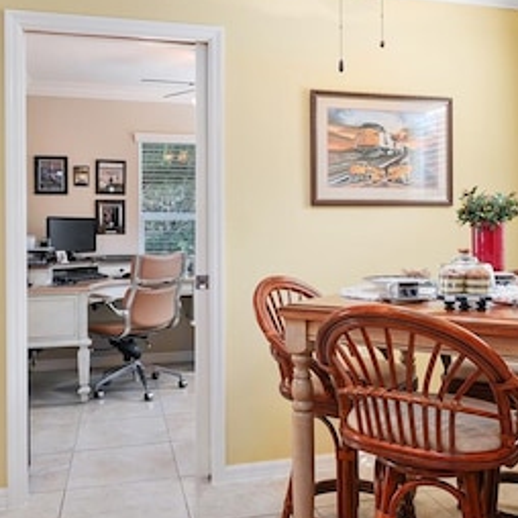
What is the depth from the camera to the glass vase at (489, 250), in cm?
211.9
